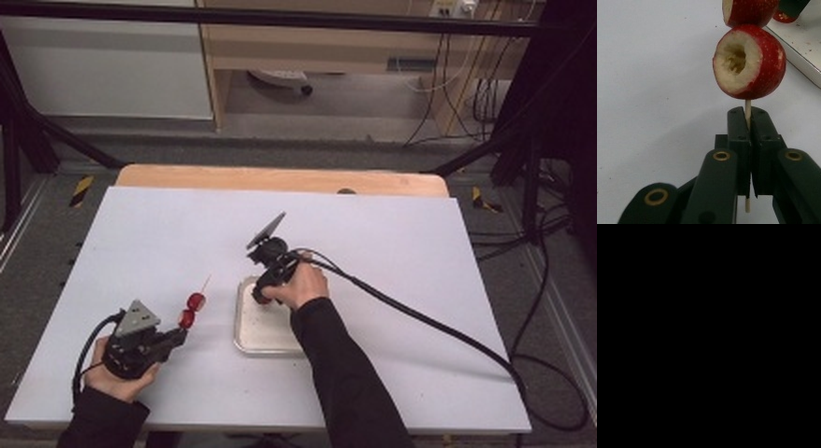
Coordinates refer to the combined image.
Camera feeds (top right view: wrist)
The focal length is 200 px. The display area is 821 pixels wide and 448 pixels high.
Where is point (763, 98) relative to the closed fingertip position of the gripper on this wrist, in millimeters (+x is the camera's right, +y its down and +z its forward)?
(23, -18, 41)

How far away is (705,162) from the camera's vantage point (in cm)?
6.7

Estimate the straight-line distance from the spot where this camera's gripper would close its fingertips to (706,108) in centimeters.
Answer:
4.2

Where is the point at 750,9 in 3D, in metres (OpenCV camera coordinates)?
(0.017, -0.043, 0.083)

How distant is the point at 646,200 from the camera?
0.06 m

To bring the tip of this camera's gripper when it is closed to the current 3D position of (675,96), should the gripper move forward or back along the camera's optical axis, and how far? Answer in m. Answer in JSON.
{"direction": "forward", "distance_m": 0.041}

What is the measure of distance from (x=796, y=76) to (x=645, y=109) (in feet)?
0.40

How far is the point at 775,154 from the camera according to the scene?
0.233 feet

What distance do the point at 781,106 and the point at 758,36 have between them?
87 millimetres

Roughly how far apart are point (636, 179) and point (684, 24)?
0.14 m

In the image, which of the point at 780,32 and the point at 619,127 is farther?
the point at 780,32

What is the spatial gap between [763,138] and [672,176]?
7.1 centimetres

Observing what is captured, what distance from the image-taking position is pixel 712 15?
20.5 centimetres

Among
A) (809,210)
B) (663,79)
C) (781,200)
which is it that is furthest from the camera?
(663,79)

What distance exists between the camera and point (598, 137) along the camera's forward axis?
0.448 feet

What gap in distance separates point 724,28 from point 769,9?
4.60 inches

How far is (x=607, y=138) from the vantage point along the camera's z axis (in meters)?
0.14

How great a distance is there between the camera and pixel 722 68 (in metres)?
0.08

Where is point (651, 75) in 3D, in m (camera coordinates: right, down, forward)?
(-0.045, -0.028, 0.163)

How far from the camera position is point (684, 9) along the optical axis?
20.8 cm

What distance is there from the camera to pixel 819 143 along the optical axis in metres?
0.13

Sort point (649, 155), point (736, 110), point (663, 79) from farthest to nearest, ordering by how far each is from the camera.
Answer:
point (663, 79) > point (649, 155) > point (736, 110)

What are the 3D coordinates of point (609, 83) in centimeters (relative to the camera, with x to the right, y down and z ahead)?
(-7.5, -2.2, 15.9)

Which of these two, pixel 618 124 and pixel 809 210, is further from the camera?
pixel 618 124

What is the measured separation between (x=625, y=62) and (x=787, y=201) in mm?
157

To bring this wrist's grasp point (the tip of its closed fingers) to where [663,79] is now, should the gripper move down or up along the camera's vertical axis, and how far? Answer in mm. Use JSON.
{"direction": "up", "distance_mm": 33}

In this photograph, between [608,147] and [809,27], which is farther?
[809,27]
